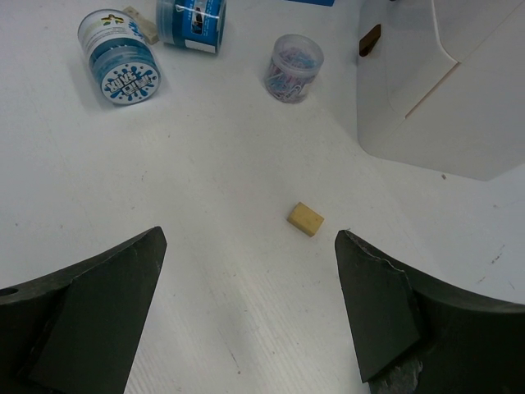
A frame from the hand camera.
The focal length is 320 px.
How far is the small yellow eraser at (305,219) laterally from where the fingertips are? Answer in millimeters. 50 right
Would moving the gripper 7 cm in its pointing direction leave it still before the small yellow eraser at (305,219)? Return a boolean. true
